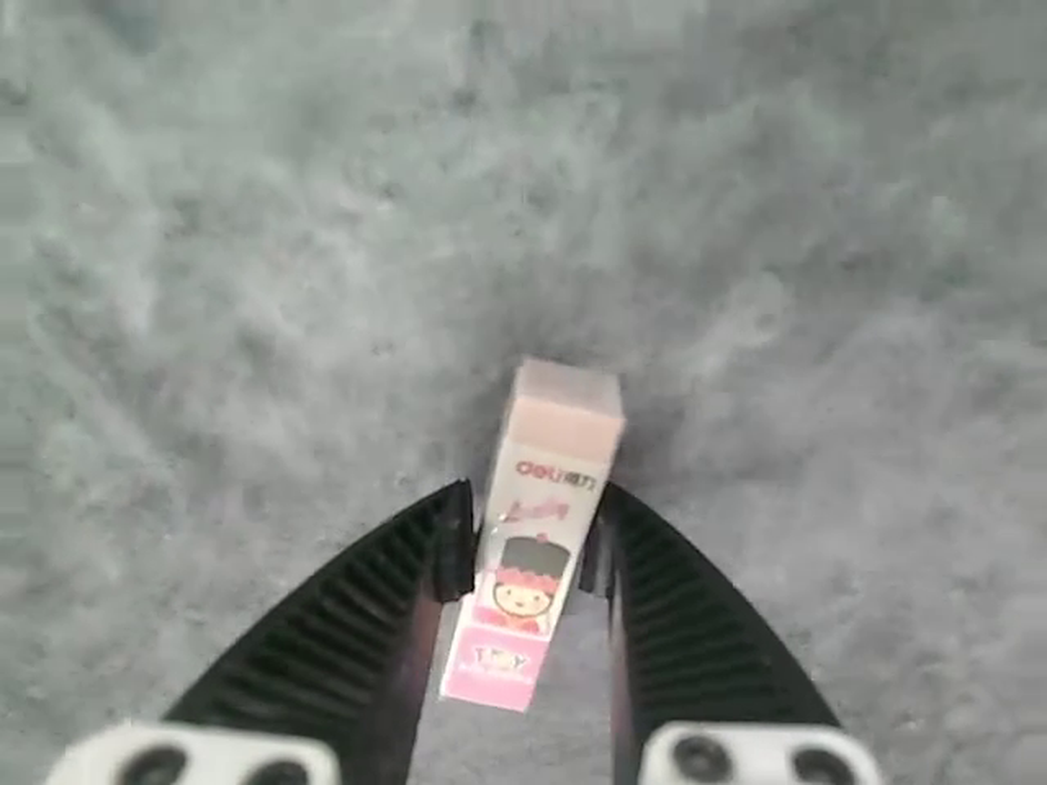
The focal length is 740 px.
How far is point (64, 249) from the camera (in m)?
0.11
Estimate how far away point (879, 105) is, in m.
0.10
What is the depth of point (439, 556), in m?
0.11
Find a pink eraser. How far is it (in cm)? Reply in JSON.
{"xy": [565, 421], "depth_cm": 10.0}
